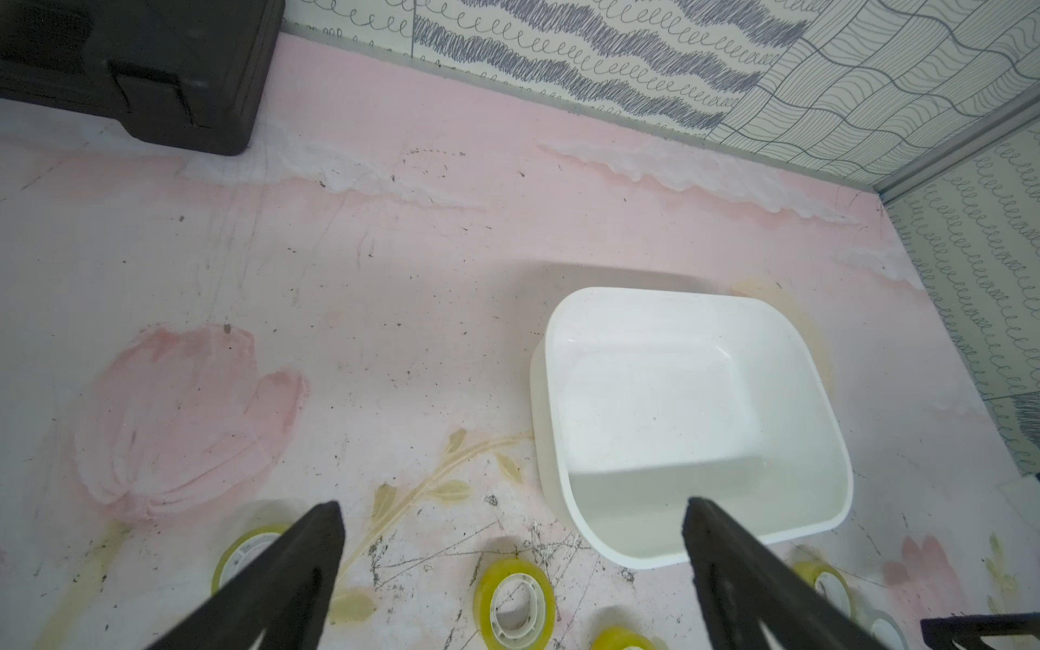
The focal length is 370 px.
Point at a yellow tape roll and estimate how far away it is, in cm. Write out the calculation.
Pixel: (511, 574)
Edges: (474, 604), (554, 604)
Size in the image = 554 − 474 = 80 px
True size ≈ 5.0 cm
Distance = focal length × true size / size in the image = 370 × 5.0 / 80 = 23.1 cm
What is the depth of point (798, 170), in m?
0.585
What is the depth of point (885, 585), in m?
0.327
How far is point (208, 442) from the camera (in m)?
0.216
